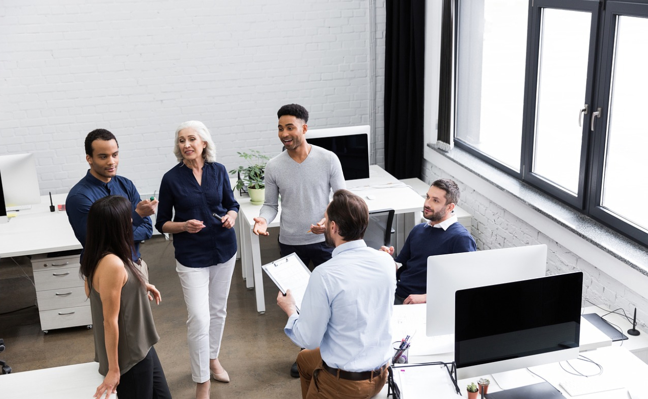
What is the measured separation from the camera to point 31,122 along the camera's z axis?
17.9 feet

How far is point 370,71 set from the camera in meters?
5.92

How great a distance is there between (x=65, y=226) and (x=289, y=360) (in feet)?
6.23

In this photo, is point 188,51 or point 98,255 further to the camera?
point 188,51

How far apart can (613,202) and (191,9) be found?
12.7 feet

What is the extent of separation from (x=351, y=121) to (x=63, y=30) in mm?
2762

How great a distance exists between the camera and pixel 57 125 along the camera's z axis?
5.51m

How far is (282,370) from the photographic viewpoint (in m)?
3.69

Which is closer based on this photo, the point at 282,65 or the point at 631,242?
the point at 631,242

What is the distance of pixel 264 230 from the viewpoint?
3377 millimetres

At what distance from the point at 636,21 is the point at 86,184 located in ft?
9.65

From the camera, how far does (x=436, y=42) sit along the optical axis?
523cm

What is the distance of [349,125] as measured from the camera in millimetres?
6176

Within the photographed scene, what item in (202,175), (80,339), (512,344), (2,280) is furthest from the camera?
(2,280)

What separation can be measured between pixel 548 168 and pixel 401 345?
86.7 inches

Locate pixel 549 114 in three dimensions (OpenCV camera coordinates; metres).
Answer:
(1.53, -0.57, 4.12)

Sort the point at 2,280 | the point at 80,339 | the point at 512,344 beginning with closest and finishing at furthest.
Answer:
the point at 512,344, the point at 80,339, the point at 2,280

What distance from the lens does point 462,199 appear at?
5004 millimetres

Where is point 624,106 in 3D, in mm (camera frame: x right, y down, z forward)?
(1672, -515, 3375)

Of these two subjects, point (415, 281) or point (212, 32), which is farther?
point (212, 32)

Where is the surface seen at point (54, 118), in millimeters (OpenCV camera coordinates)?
(-2437, -733, 5484)

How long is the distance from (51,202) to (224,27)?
2182 millimetres

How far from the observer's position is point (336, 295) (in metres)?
2.18
